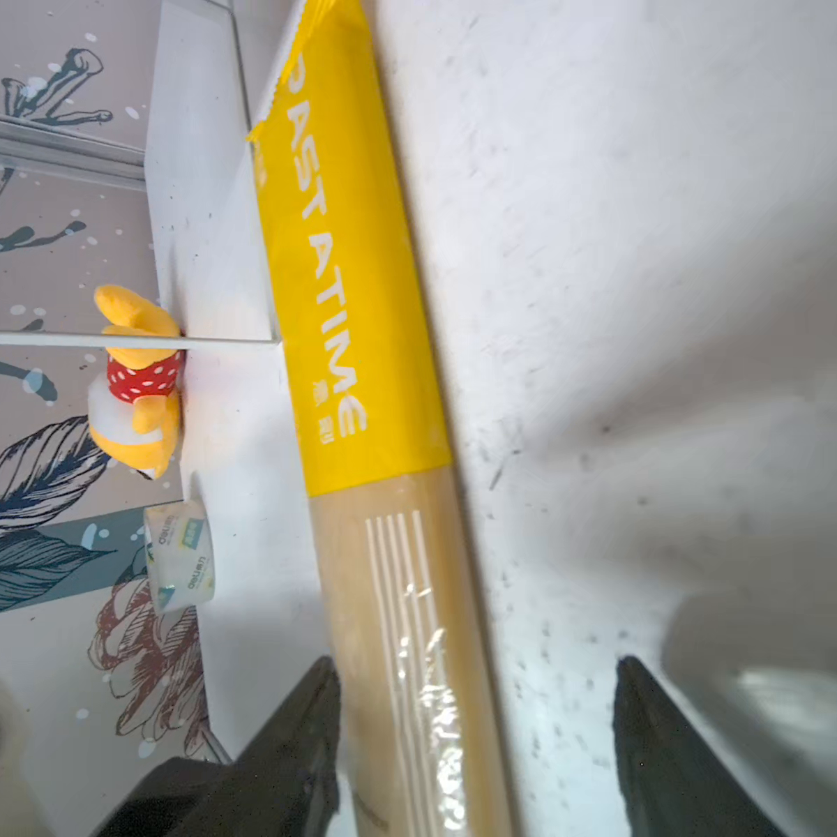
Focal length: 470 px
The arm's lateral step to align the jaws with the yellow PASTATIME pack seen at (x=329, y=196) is 46 mm left.
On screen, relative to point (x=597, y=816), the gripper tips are higher.
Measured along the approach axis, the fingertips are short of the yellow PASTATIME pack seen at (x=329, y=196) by 103 mm.
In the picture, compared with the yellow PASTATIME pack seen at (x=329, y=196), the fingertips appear lower.
